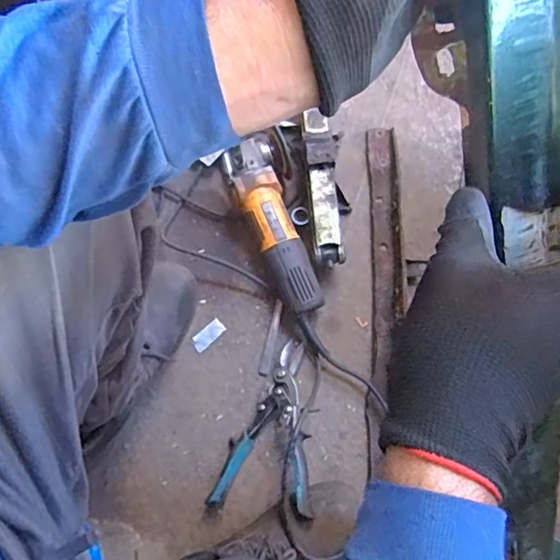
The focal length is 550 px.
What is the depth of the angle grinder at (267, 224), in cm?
79.9
